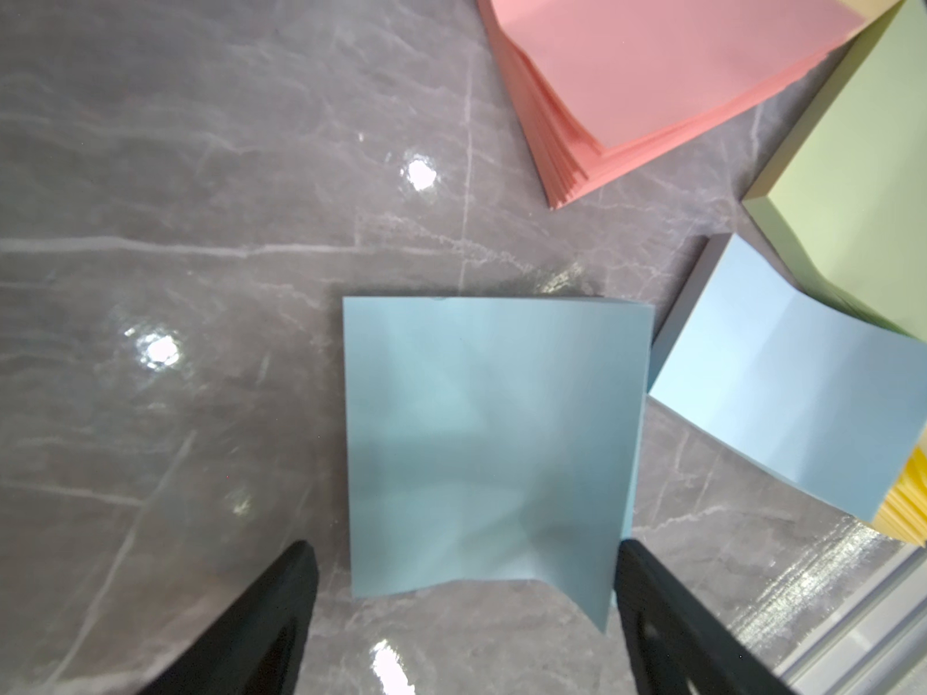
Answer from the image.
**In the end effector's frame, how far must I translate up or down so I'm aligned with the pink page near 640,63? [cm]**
The up/down offset of the pink page near 640,63 from the tool axis, in the gripper's frame, is 10.1 cm up.

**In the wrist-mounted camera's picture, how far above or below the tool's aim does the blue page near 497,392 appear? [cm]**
Around 3.1 cm up, I think.

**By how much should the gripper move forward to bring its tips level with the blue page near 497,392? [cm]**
Roughly 2.3 cm ahead of the tips.

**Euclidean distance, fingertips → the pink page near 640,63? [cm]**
The fingertips are 11.8 cm from the pink page near 640,63.

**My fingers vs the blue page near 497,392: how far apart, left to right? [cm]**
About 0.8 cm right.

